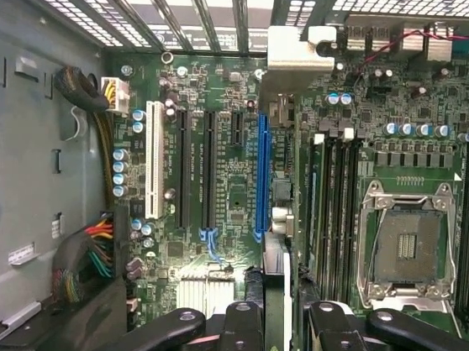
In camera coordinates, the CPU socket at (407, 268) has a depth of 10.3 inches.
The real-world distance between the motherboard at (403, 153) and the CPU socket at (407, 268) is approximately 3.6 inches.
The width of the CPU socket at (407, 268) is 3.0 inches.
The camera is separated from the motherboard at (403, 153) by 10.1 inches.
